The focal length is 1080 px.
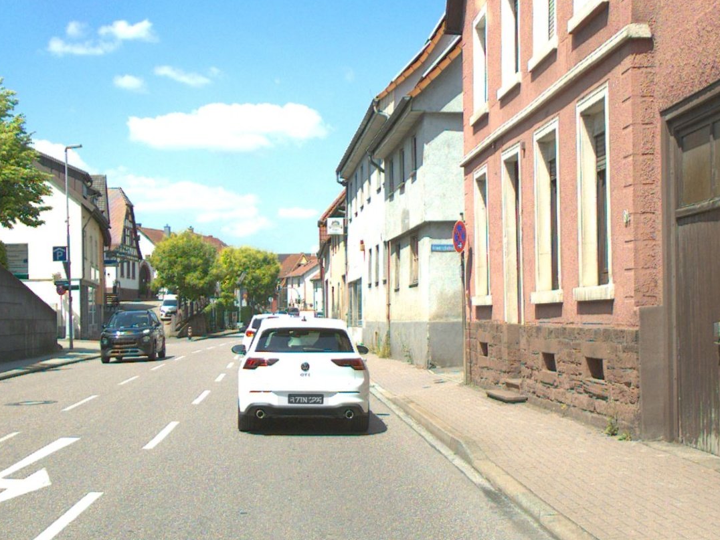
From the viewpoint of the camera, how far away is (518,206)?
17324 millimetres

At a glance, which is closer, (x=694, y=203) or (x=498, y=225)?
(x=694, y=203)

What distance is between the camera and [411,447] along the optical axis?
12493 millimetres

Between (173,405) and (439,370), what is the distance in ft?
28.4

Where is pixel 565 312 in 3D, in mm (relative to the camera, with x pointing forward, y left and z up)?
(14201, -2690, -528)

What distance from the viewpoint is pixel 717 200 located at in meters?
10.1

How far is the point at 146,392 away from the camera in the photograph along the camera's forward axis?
20.5 metres

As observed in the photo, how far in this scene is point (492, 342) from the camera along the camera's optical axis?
60.8 feet

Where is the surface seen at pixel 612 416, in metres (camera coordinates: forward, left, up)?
(12.02, -2.81, -1.55)

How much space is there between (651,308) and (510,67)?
7068 mm

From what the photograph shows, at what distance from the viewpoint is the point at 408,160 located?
28.1 m

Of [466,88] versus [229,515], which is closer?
[229,515]

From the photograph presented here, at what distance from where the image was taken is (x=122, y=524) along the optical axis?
7.83 m

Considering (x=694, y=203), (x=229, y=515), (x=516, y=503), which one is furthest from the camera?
(x=694, y=203)

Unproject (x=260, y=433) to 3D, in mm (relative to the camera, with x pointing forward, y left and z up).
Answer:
(13713, 1272, -1991)

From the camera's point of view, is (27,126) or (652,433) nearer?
(652,433)

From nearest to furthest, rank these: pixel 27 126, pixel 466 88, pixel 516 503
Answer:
pixel 516 503, pixel 466 88, pixel 27 126

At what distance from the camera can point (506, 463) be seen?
34.9 feet

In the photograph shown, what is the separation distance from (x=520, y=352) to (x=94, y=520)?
1035 centimetres

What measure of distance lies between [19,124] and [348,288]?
15347 mm

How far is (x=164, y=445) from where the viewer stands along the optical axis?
12484 mm

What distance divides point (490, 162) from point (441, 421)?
5.95 metres

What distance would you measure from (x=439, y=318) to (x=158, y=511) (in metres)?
17.5
